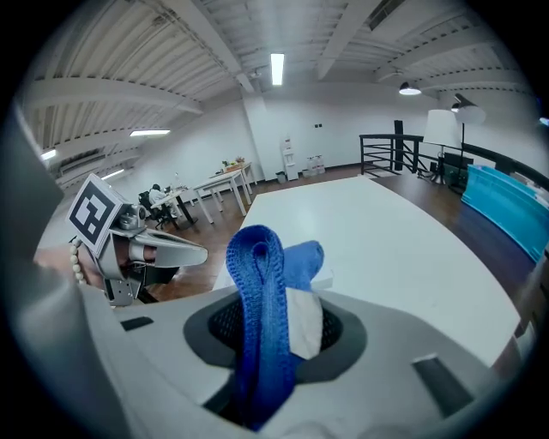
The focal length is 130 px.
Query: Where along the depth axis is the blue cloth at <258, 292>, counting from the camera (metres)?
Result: about 0.07 m
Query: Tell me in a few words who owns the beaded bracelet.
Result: Can't tell from the photo.
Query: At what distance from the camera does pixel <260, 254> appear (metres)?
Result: about 0.09 m
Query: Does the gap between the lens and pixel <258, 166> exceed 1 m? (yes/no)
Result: yes
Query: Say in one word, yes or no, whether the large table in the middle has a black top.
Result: No
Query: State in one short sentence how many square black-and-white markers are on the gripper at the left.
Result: There is one square black-and-white marker.
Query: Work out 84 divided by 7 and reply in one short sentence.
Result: 84 divided by 7 is 12.
